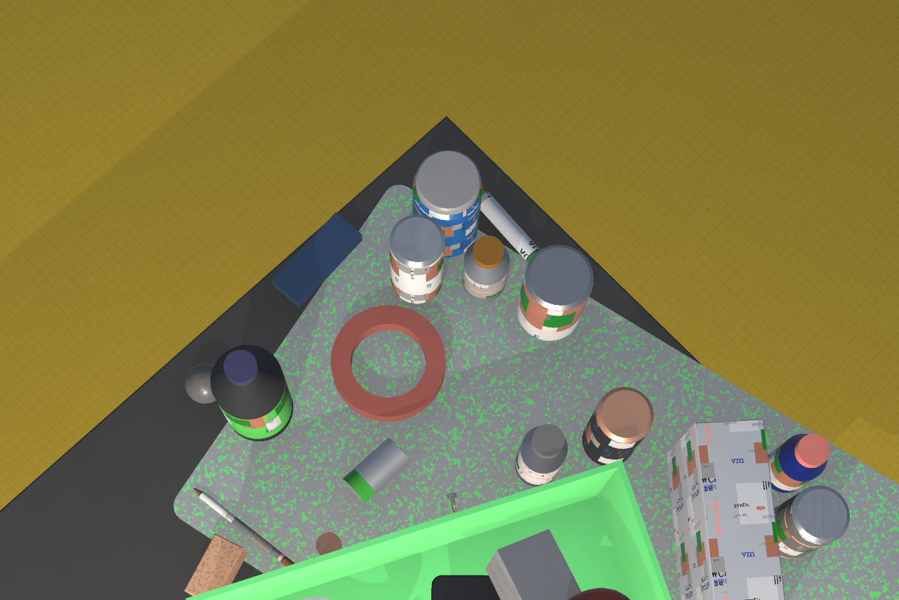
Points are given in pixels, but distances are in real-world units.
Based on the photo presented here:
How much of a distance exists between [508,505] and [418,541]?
0.10m

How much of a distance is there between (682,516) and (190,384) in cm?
49.6

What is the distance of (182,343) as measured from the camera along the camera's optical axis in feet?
7.72

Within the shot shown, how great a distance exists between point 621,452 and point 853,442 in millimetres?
1006

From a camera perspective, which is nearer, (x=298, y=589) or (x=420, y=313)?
(x=298, y=589)

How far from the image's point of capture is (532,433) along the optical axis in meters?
1.42

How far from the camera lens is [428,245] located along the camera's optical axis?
1444 millimetres

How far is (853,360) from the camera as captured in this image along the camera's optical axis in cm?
237.3

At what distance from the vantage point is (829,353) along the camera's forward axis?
93.52 inches

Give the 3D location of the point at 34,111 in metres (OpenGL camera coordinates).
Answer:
(-0.669, 0.304, -2.455)

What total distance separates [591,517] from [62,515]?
521 mm

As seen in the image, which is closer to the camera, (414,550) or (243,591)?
(243,591)

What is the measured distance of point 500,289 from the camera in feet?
5.07

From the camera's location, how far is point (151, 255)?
2.39 metres

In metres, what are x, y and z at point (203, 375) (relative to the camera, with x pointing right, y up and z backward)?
(-0.243, -0.074, -1.501)

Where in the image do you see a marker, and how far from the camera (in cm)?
[508, 227], 157.3 cm

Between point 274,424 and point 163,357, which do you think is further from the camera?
point 163,357

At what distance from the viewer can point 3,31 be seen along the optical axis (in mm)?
2492
